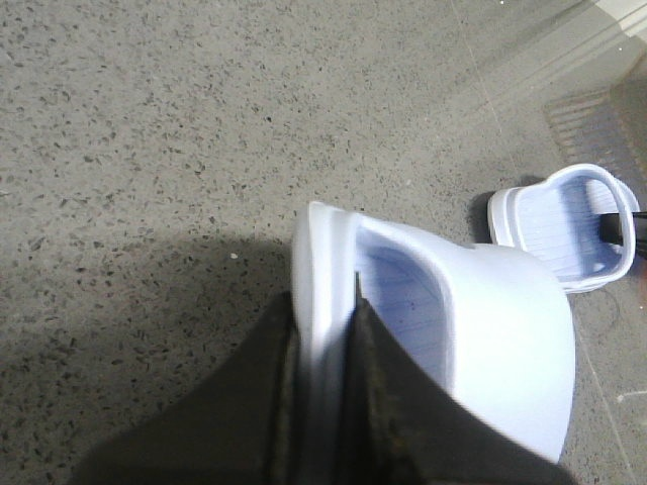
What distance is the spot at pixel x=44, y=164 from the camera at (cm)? Approximately 18.0 cm.
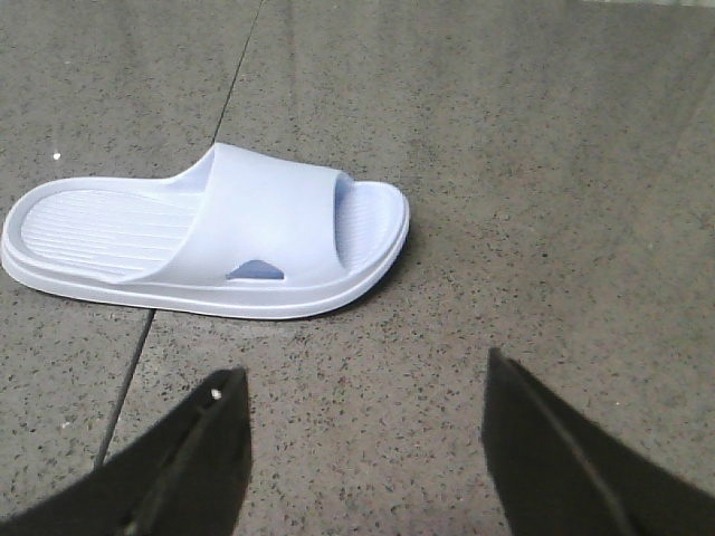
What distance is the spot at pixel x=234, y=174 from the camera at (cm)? Approximately 31.1 cm.
